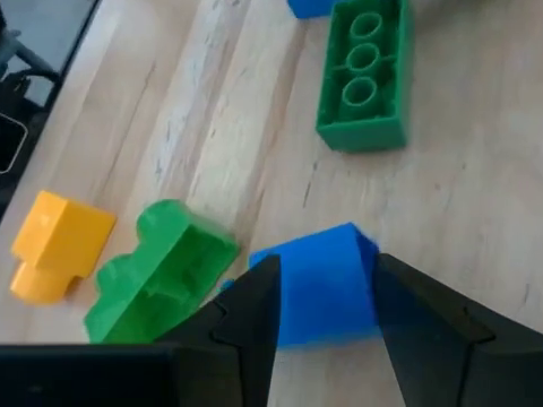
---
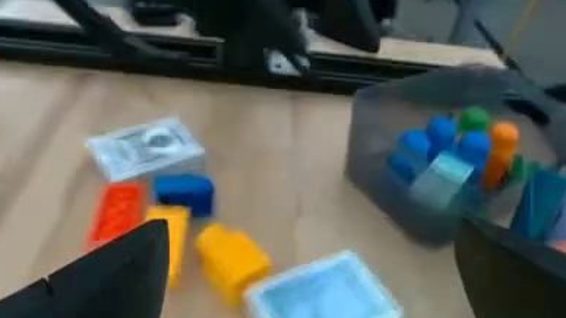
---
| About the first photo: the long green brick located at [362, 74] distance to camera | 141 mm |
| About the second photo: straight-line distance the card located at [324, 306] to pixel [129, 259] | 260 mm |
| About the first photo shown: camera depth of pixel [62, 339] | 205 mm |
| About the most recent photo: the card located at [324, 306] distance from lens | 322 mm |
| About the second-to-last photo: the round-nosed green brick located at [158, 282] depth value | 148 mm |
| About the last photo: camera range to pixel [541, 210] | 382 mm |
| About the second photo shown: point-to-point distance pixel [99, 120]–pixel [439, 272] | 353 mm |
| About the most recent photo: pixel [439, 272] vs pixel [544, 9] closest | pixel [439, 272] |
